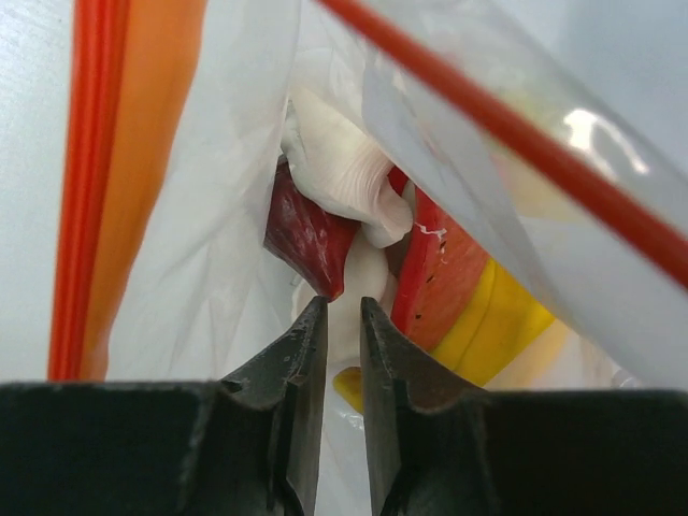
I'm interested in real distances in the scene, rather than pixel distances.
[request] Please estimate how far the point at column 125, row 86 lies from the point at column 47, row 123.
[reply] Around 34 mm, point to point.
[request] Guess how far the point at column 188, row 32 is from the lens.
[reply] 182 mm.
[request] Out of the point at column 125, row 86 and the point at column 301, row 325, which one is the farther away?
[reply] The point at column 125, row 86 is the farther one.
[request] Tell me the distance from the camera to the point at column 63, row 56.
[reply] 168 mm, roughly.
